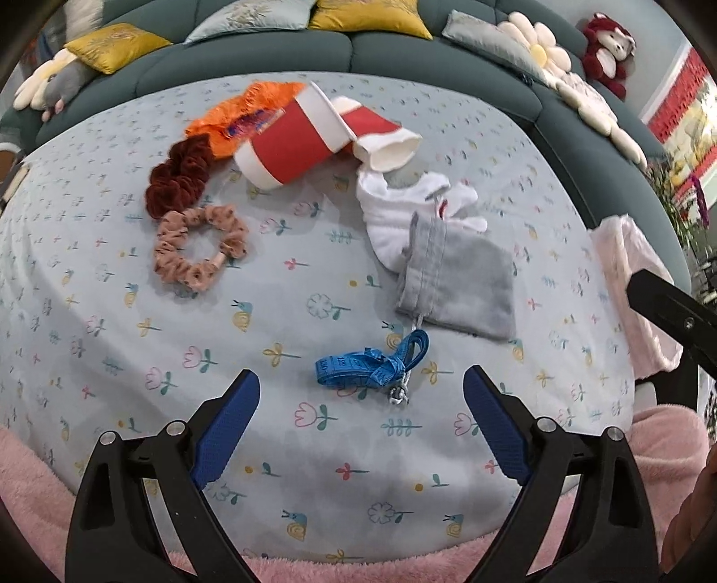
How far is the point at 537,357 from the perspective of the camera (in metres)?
0.180

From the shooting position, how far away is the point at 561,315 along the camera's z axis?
20.2 centimetres

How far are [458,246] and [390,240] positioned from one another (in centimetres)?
4.8

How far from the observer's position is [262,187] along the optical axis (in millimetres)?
199

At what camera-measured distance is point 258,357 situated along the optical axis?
153 millimetres

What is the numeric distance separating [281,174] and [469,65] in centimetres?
88.3

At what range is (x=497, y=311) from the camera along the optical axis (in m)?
0.190

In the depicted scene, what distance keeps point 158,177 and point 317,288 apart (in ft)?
0.570

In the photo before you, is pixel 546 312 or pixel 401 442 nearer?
pixel 401 442

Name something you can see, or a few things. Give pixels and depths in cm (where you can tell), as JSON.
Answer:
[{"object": "orange wrapper", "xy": [242, 108], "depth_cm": 23.9}, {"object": "pink scrunchie", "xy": [197, 251], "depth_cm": 17.7}, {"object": "dark red scrunchie", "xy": [179, 175], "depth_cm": 18.1}, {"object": "pink fluffy sleeve", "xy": [36, 485]}, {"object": "flowered tablecloth", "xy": [135, 314], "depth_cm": 14.8}, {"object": "blue tape measure", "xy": [368, 366], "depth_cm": 14.8}]

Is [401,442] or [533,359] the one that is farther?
[533,359]

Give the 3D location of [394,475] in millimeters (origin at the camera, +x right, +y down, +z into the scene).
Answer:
(20, 107, 134)

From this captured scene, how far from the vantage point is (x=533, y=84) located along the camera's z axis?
74.1 cm

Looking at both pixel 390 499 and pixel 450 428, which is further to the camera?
pixel 450 428

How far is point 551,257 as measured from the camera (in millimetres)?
229

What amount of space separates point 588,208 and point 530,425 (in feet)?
2.660

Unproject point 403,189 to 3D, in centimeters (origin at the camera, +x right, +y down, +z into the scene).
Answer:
(3.6, -8.4, 21.5)

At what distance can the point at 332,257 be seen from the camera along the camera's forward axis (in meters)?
0.192
